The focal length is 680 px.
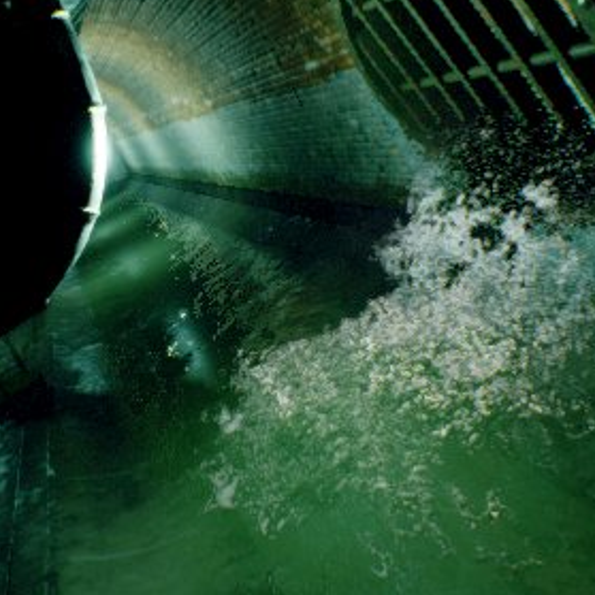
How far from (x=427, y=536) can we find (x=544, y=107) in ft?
9.08

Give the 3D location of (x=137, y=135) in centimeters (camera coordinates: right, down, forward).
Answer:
(-547, -552, 2224)

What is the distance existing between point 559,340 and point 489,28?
2.16m

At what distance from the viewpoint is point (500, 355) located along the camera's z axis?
5436 millimetres

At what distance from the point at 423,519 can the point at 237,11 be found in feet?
20.5

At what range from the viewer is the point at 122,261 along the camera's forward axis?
16025 millimetres

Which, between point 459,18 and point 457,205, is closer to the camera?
point 459,18

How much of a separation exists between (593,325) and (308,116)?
15.2ft

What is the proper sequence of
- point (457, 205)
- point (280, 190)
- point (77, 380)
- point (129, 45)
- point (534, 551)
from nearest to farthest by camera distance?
point (534, 551)
point (457, 205)
point (77, 380)
point (280, 190)
point (129, 45)

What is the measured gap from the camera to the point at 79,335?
10525 mm

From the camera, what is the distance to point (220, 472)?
5.83 metres

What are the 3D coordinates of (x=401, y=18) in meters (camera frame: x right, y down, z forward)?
(0.69, -1.96, 4.86)

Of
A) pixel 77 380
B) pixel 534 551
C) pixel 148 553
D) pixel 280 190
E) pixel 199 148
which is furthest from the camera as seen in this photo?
pixel 199 148

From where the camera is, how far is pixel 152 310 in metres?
11.1

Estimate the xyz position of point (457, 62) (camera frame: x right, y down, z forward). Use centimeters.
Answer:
(102, -158, 475)

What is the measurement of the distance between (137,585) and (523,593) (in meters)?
2.31

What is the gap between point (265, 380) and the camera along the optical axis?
23.1 ft

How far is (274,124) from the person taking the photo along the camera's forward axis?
32.2 ft

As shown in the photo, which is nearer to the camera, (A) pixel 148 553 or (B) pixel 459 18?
(B) pixel 459 18

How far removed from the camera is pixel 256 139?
35.8 feet

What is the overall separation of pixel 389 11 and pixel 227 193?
981cm

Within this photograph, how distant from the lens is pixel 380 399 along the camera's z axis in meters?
5.88

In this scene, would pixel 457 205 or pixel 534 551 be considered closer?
pixel 534 551
